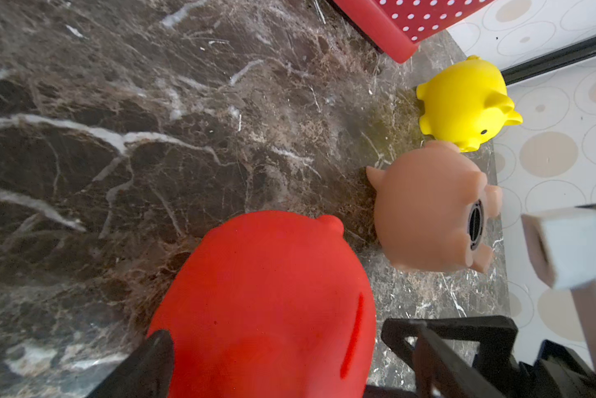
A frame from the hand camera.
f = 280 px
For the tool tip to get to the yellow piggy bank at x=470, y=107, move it twenty-three centimetres to the right, one centimetre up and thirty-one centimetres forward.
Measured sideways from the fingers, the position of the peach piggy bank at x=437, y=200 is thirteen centimetres to the right.
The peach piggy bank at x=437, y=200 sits twenty-four centimetres from the camera.
